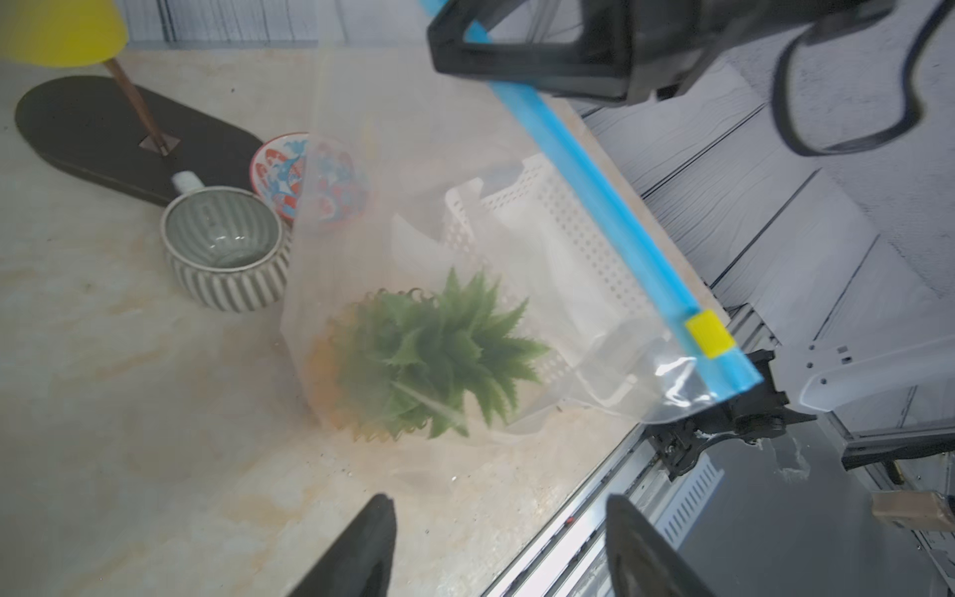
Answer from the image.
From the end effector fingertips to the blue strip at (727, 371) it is 12 cm.
